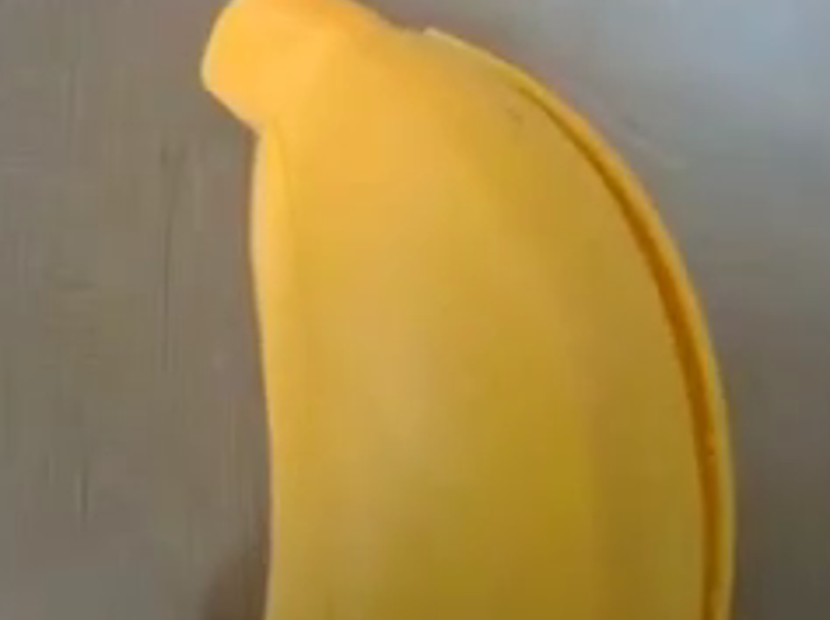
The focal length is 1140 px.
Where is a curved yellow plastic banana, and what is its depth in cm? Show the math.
Pixel: (446, 544)
Edges: (270, 533), (732, 548)
Size in the image = √((732 − 270)² + (548 − 533)²) = 462 px
Actual size ≈ 3.4 cm
Distance = focal length × actual size / size in the image = 1140 × 3.4 / 462 = 8.4 cm
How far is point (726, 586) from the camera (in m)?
0.084
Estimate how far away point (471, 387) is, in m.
0.076
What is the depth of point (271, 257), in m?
0.084
